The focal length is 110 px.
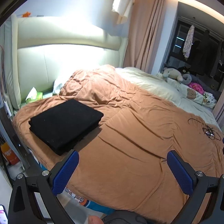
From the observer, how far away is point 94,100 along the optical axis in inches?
27.19

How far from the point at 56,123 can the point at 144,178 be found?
40.0 cm

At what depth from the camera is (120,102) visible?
772mm

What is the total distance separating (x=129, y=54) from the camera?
5.351 ft

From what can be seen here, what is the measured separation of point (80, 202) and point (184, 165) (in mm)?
504

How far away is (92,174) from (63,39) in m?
0.959

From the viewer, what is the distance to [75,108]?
494mm

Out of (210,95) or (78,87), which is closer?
(78,87)

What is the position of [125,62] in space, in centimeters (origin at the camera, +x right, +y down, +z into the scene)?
(23.0, -87.9, 174.6)

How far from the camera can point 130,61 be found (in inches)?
65.72

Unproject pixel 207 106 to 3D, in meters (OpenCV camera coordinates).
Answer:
(1.627, -0.138, 1.280)

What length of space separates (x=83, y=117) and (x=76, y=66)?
2.322 feet

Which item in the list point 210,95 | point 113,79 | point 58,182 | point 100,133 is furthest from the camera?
point 210,95

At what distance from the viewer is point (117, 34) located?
4.287 feet

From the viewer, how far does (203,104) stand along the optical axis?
4.317 ft

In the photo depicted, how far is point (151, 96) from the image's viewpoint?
102.6 cm

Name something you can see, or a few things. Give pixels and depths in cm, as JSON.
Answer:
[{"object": "bed", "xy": [138, 155], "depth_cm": 41.8}]

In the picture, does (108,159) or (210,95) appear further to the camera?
(210,95)
